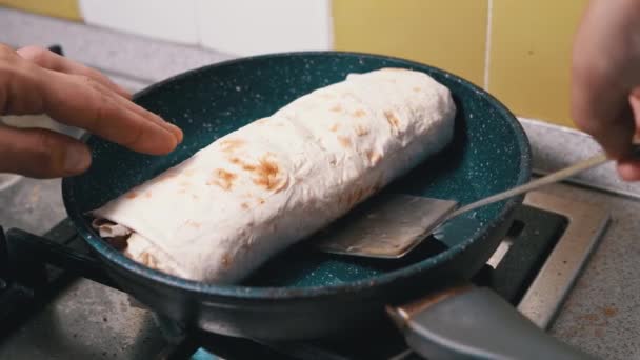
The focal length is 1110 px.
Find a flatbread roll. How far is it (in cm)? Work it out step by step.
Pixel: (281, 176)
Endpoints: (126, 252), (448, 94)
Apparent span = √((448 - 126)² + (252 - 94)²) = 359 px
Physical span ≈ 19.0 cm
Depth = focal length × physical span / apparent span = 1110 × 19.0 / 359 = 58.7 cm
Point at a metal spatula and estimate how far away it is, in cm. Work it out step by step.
Pixel: (414, 219)
Endpoints: (315, 246), (607, 160)
Apparent span = √((607 - 315)² + (246 - 160)²) = 304 px
Physical span ≈ 16.5 cm
Depth = focal length × physical span / apparent span = 1110 × 16.5 / 304 = 60.2 cm
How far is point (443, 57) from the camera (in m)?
0.69
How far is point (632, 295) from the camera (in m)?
0.60
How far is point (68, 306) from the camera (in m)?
0.62
